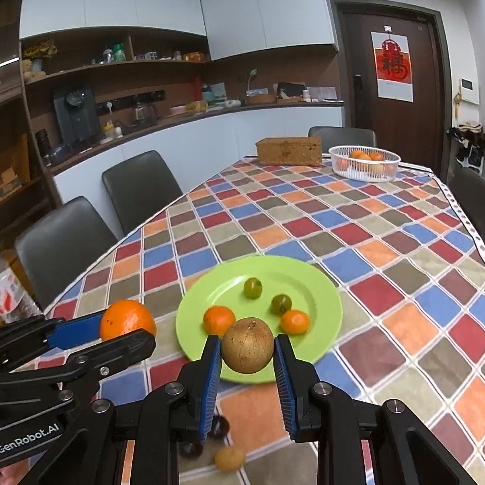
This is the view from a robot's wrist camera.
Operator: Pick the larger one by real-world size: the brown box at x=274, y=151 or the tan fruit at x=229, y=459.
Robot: the brown box
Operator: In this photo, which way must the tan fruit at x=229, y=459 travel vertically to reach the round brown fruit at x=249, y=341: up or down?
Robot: up
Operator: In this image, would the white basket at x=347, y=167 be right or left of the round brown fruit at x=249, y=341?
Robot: right
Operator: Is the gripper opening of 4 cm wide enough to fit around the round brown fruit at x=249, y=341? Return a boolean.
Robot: true
